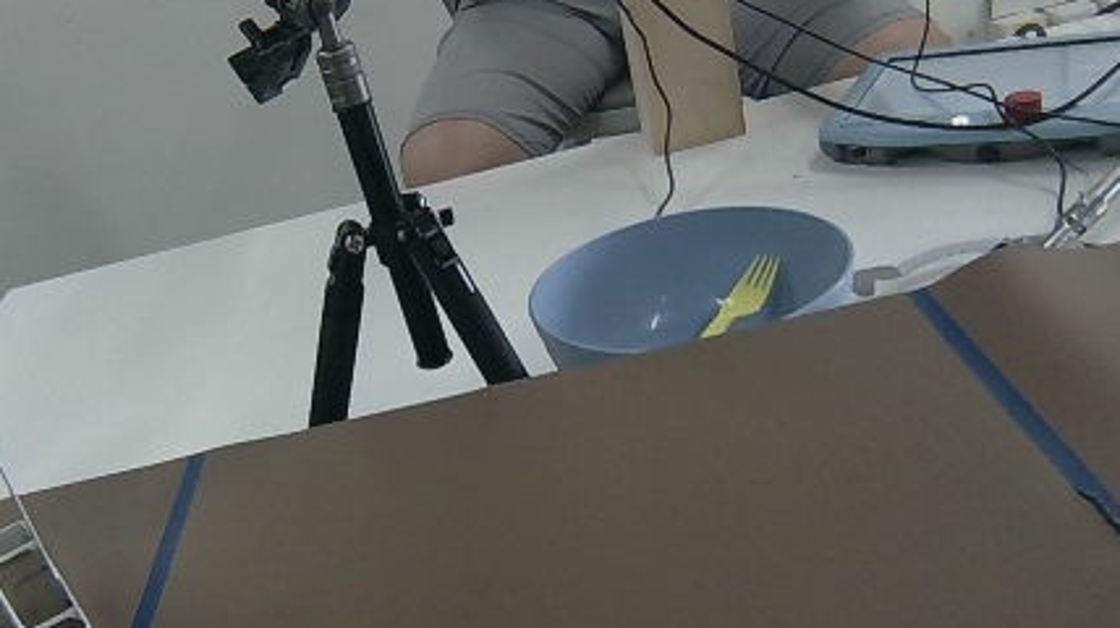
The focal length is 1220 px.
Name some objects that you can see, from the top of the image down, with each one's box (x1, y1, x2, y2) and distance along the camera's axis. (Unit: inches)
- gray chair: [560, 73, 641, 149]; 58.8 in
- blue bowl: [529, 207, 853, 369]; 31.9 in
- yellow fork: [701, 254, 780, 338]; 31.3 in

